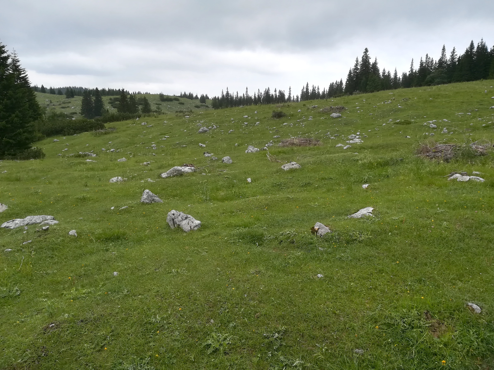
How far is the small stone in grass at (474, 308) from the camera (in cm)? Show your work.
Edges: (467, 302), (480, 312)
Physical span ≈ 34.2 cm
Span in the image = √((480 − 467)² + (312 − 302)²) = 16 px
Focal length ≈ 260 px
Distance = focal length × physical span ÷ span in the image = 260 × 34.2 ÷ 16 = 555.8 cm
